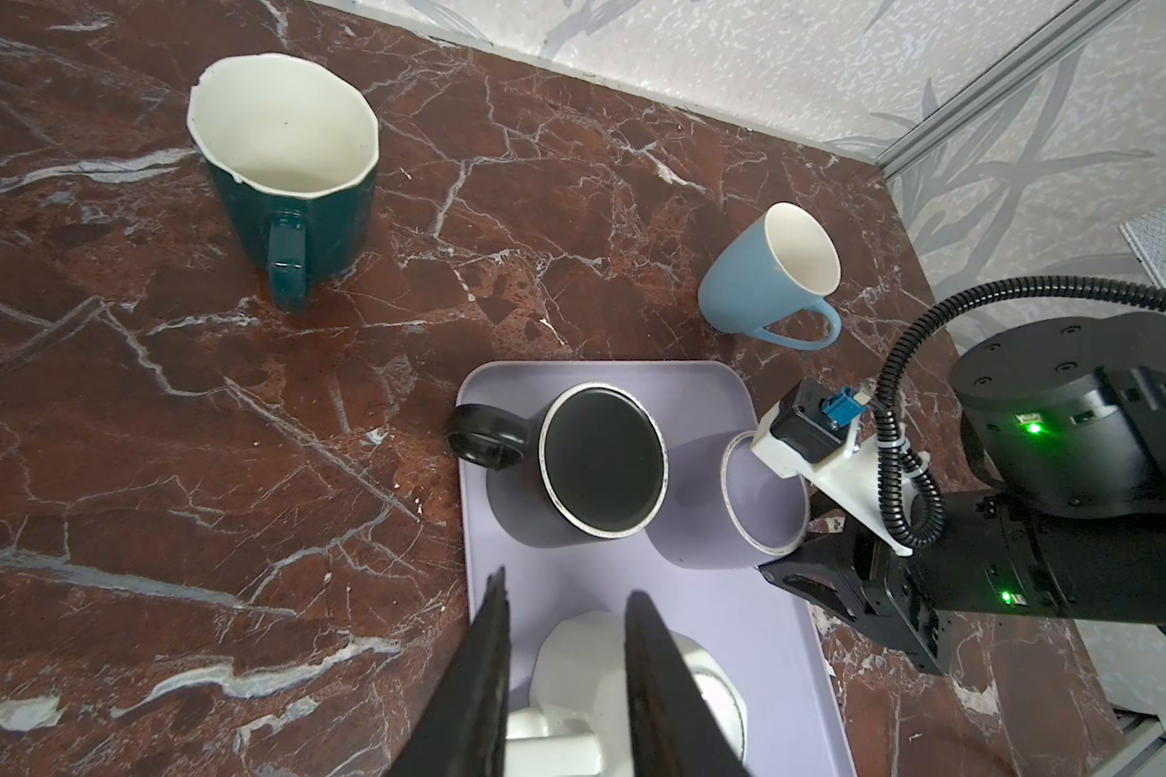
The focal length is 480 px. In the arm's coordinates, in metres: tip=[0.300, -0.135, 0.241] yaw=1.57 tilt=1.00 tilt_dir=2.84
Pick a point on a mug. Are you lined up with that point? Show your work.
Mug: at (746, 520)
Spot straight below the gripper: (402, 609)
Offset right in the picture ~ 0.198 m
Offset up in the picture ~ 0.048 m
Picture right, in the arm's axes = (cos(yaw), sin(yaw)) = (cos(1.57), sin(1.57)) = (0.001, 1.000)
Picture up, in the arm's axes = (-sin(yaw), cos(yaw)) = (-1.000, 0.001)
Move = offset right * picture right + offset up * picture up = 0.198 * (0.001, 1.000) + 0.048 * (-1.000, 0.001) = (-0.048, 0.198) m
Goal = tip + move = (0.300, -0.135) + (-0.048, 0.198) = (0.252, 0.063) m
Length of the move = sqrt((-0.048)**2 + 0.198**2) = 0.204 m
Lined up (within 0.02 m)? 0.204 >= 0.02, so no
